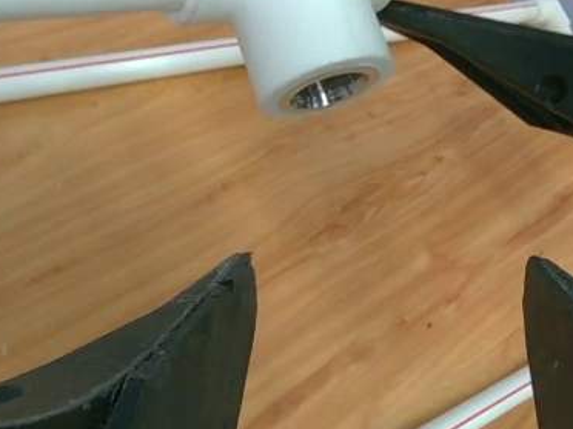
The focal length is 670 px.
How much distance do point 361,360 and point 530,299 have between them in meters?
0.438

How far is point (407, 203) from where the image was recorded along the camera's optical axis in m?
0.639

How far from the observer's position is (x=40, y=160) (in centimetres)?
54.3

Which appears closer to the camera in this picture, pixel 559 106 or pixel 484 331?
pixel 559 106

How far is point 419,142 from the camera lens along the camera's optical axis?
67.3 cm

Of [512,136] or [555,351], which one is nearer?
[555,351]

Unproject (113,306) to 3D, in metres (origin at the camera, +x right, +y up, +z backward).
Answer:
(-0.124, -0.067, -0.516)

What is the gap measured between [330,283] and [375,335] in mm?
59

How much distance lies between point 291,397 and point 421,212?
22.1 centimetres

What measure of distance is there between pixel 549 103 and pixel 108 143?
453 mm

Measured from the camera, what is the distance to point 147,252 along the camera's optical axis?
54.1 cm

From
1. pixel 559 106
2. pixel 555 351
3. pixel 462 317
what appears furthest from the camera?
pixel 462 317

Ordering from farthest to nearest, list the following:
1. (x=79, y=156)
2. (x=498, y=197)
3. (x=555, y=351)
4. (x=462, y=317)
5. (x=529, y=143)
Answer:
(x=529, y=143) > (x=498, y=197) > (x=462, y=317) > (x=79, y=156) > (x=555, y=351)

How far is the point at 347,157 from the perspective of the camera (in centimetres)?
63.7

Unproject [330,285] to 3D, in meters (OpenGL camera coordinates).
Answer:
(0.040, -0.061, -0.579)

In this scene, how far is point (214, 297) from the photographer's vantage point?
117 millimetres

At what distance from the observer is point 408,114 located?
26.96 inches

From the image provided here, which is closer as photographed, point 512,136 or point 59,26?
point 59,26

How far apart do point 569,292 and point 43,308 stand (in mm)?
450

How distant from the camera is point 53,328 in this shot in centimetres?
49.8

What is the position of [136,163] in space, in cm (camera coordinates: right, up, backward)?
(-11.9, 4.2, -56.6)

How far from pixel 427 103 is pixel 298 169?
0.181 metres

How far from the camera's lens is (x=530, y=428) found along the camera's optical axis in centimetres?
58.3
